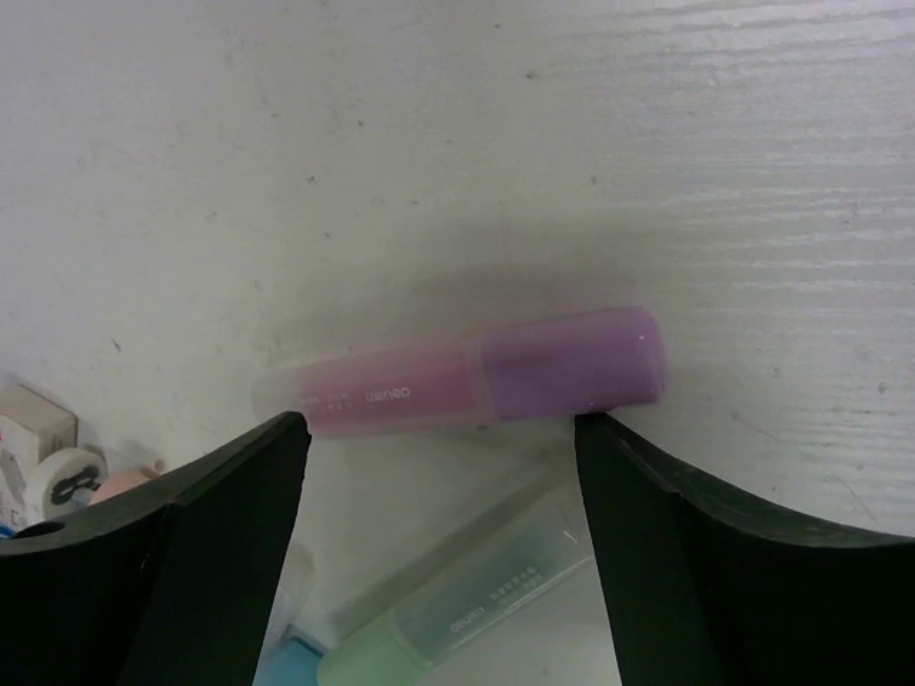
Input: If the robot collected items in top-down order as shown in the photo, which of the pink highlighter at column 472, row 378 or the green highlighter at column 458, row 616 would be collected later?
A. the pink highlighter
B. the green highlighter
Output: B
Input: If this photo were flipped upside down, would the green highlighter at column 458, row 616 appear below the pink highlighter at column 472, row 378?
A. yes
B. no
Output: B
